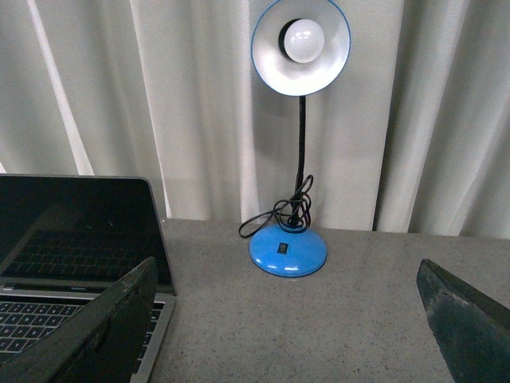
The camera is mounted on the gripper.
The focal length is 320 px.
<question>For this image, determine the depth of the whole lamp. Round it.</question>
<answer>It's about 0.37 m away.</answer>
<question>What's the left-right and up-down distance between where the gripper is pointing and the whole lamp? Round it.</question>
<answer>Adjust 0.05 m right and 0.05 m up.</answer>
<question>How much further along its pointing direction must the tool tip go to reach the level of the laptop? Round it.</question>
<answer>Around 0.27 m to go.</answer>
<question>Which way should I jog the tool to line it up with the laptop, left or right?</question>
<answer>Left for the laptop.</answer>
